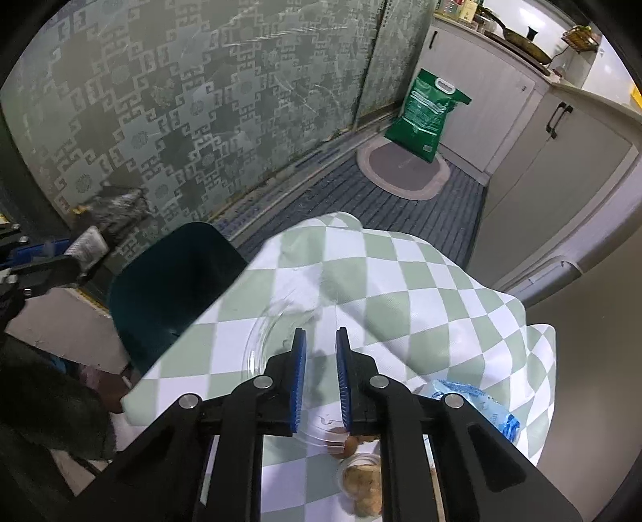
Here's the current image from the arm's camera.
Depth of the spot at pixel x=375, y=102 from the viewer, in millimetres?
around 911 mm

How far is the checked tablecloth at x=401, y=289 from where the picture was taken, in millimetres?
around 157 mm

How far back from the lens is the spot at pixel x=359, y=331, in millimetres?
around 148 mm

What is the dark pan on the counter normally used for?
Frying or cooking food

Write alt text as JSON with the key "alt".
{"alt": "Wide-angle view past two black gripper fingers over a table with a checked cloth, with kitchen cabinets and a green bag beyond."}

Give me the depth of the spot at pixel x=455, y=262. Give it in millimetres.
around 764 mm

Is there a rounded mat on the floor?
Yes, there is a rounded mat on the floor near the cabinets.

